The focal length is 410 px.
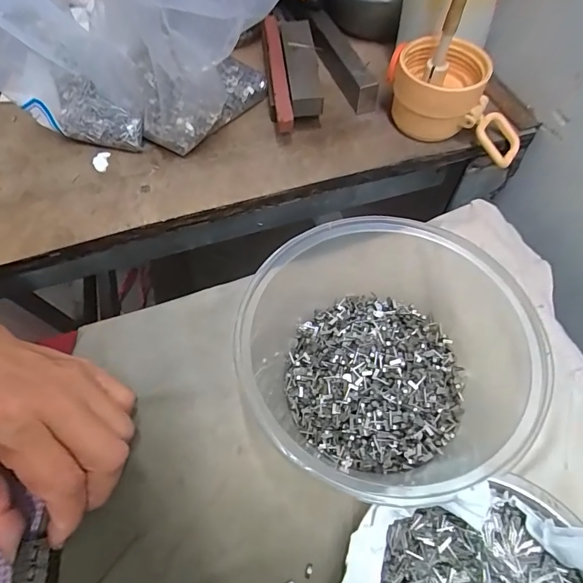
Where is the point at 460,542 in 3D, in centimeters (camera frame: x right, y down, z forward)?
(8.4, 12.5, 20.4)

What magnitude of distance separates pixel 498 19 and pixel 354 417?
307mm

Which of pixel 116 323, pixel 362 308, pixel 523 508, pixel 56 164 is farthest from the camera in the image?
pixel 56 164

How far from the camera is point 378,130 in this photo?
33.4 centimetres

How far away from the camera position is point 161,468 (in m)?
0.229

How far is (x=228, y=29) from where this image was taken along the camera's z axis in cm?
27.5

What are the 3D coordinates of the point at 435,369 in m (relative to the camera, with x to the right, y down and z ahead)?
(0.082, 0.045, 0.235)

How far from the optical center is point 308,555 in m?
0.205

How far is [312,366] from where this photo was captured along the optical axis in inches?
9.80

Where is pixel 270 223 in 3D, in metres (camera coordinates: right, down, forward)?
(-0.019, -0.059, 0.356)

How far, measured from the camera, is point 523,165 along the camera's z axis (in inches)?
13.44

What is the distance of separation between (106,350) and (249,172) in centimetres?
16.4

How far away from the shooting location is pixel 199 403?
245 millimetres

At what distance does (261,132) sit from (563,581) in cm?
33.7

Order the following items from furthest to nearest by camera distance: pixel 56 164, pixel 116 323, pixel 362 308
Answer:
1. pixel 56 164
2. pixel 116 323
3. pixel 362 308

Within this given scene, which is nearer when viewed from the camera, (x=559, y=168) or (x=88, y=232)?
(x=88, y=232)

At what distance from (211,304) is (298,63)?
21.2 cm

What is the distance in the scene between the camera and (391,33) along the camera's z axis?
376 mm

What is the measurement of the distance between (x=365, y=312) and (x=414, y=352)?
3.8 centimetres

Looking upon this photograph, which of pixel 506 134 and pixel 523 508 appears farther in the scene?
pixel 506 134

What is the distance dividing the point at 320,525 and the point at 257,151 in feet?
0.855

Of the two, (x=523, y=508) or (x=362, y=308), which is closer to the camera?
(x=523, y=508)

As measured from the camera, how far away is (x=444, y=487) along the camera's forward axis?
6.32 inches
